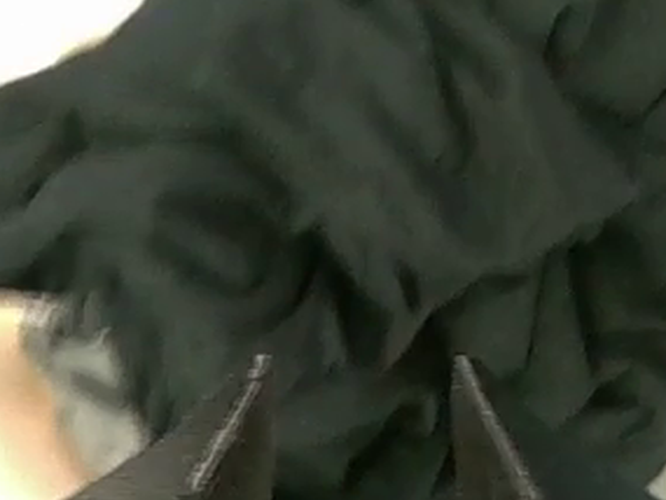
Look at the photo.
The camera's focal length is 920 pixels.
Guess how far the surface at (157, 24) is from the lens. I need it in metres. I'd say 0.219m.
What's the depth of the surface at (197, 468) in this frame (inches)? It's about 3.8in away.
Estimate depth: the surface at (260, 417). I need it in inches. 4.9in, roughly.
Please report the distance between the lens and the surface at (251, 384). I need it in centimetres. 13.1cm.
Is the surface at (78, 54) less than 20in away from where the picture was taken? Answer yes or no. yes
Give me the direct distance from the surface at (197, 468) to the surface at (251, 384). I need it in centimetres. 3.4cm
